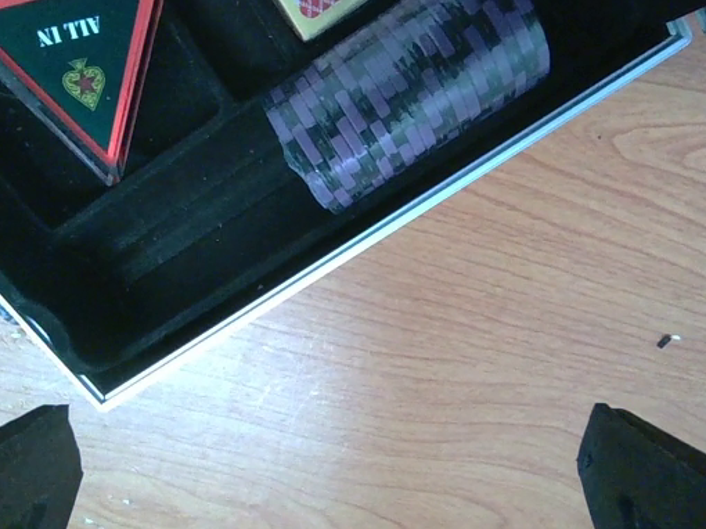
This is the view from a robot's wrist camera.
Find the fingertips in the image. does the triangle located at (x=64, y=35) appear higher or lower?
higher
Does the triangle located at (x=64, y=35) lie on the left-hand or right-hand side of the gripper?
left
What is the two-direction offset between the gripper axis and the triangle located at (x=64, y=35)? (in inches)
left by 3.1 inches / up by 2.3 inches
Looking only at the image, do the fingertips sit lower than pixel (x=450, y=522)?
no
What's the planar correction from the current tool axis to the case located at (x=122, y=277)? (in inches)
left by 2.9 inches / down by 0.9 inches
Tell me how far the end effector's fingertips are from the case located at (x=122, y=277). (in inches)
~4.8 inches
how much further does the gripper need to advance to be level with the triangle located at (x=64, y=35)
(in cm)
~9.4 centimeters
